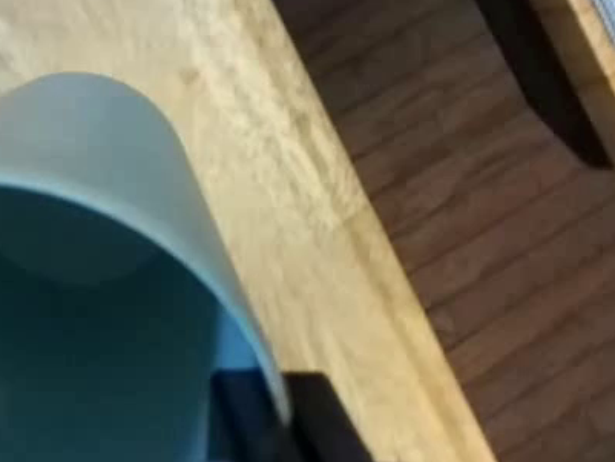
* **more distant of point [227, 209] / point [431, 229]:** point [431, 229]
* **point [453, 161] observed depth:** 1.598m
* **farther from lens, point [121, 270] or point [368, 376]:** point [368, 376]
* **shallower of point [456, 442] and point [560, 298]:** point [456, 442]
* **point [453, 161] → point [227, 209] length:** 1.130m
